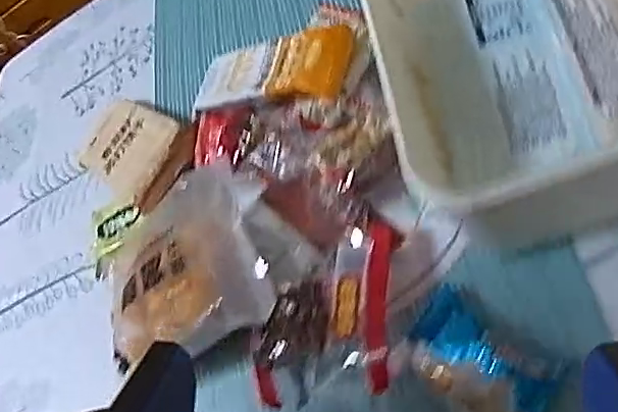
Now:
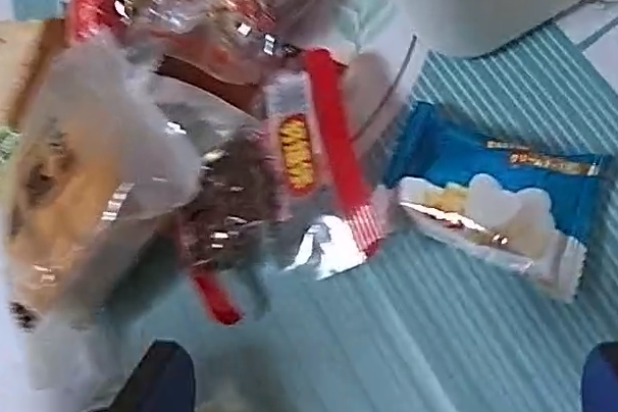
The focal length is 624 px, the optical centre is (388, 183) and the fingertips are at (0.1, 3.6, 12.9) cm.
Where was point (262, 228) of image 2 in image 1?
[310, 352]
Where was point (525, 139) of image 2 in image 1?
[516, 333]
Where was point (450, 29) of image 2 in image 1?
[482, 240]
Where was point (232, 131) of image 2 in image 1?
[306, 270]
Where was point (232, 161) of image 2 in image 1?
[300, 297]
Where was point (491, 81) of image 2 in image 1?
[508, 278]
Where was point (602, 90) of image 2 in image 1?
[590, 306]
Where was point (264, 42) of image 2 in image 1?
[345, 207]
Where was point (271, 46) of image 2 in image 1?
[349, 210]
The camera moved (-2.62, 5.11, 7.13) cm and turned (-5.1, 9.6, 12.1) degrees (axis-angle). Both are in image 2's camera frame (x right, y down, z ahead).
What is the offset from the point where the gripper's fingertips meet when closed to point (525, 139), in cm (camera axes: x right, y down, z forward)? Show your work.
Same point in image 1: (516, 333)
Lens distortion: small
Without the rotation = (516, 333) rotated by (5.1, -9.6, -12.1) degrees = (431, 255)
Parallax in y = 255 - 139 = 116 px
Pixels from centre = 255 - 183 = 72 px
Depth = (focal length * move down - pixels from centre * move ahead) / parallax = (624 * 5.11 - 72 * 7.13) / 116 = (3188.64 - 513.36) / 116 = 2675.28 / 116 = 23.1 cm
Right of the camera = (x - centre x) * depth / focal length = (525 - 388) * 23.1 / 624 = 5.1 cm
Down from the camera = (y - centre y) * depth / focal length = (139 - 183) * 23.1 / 624 = -1.6 cm
From the fingertips = (right, down, depth) - fingertips = (5.1, -1.6, 23.1) - (0.1, 3.6, 12.9) = (5.0, -5.2, 10.2) cm
Is that point where the fingertips would close? no
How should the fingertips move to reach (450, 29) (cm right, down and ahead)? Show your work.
Same point in image 1: (482, 240)
Lens distortion: small
Without the rotation = (482, 240) rotated by (5.1, -9.6, -12.1) degrees = (381, 175)
Parallax in y = 175 - 29 = 146 px
Pixels from centre = 175 - 183 = -8 px
Depth = (focal length * move down - pixels from centre * move ahead) / parallax = (624 * 5.11 - (-8) * 7.13) / 146 = (3188.64 - (-57.04)) / 146 = 3245.68 / 146 = 22.2 cm
Right of the camera ~ 2.3 cm
Down from the camera ~ -5.7 cm
From the fingertips = (right, down, depth) - fingertips = (2.3, -5.7, 22.2) - (0.1, 3.6, 12.9) = (2.2, -9.3, 9.3) cm
Is that point where the fingertips would close? no
